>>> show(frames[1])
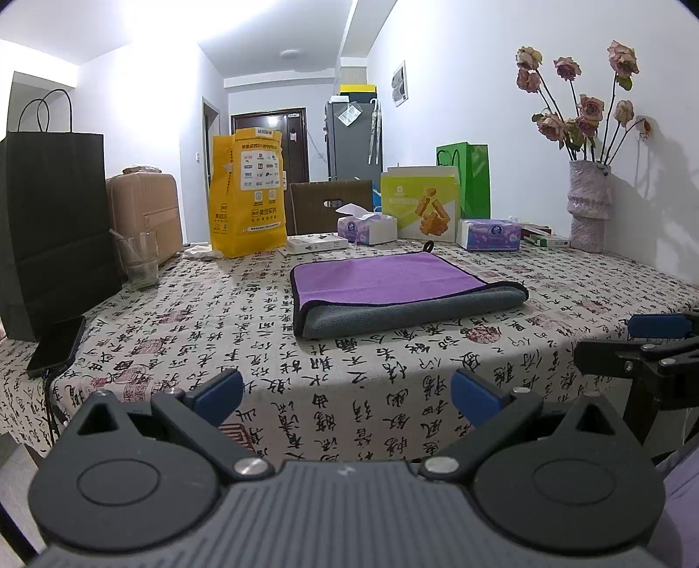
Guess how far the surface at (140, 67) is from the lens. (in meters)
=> Approximately 1.97 m.
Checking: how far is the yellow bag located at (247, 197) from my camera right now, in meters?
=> The camera is 0.71 m from the yellow bag located at (247, 197).
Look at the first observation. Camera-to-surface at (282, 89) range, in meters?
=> Estimated at 4.28 m.
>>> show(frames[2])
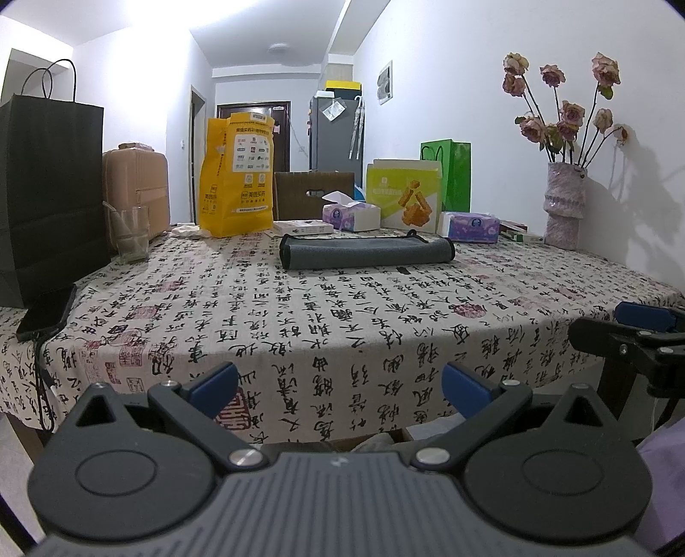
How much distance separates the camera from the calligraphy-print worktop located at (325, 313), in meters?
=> Estimated at 0.34 m.
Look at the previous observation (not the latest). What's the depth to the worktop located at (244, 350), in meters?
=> Roughly 0.32 m from the viewpoint.
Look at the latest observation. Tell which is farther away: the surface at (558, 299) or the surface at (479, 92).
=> The surface at (479, 92) lies farther out.
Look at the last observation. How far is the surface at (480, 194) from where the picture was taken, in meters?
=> About 1.30 m from the camera.
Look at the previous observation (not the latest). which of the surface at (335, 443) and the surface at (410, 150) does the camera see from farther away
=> Looks like the surface at (410, 150).
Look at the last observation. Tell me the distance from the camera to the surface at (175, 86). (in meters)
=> 2.46 m from the camera.
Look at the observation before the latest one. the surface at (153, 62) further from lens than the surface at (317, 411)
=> yep
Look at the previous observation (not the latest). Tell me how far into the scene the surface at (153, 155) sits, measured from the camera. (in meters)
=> It's about 2.34 m away.
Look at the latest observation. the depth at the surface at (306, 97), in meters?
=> I'd estimate 4.39 m.
